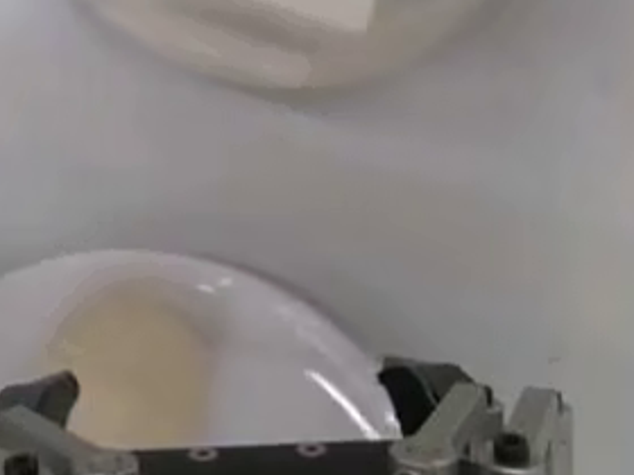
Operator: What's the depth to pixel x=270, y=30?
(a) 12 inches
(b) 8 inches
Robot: a
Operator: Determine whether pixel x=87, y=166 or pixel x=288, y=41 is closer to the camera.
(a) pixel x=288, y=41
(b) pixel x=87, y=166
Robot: a
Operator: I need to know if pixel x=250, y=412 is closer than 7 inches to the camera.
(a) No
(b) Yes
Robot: a
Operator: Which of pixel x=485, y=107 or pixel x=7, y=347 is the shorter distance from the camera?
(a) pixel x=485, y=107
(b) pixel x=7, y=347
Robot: b
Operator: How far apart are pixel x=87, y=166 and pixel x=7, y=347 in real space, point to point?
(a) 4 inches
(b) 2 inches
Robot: a
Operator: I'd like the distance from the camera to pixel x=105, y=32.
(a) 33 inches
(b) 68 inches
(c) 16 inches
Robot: c
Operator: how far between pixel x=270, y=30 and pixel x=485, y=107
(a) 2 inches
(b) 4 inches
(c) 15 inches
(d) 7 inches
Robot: d
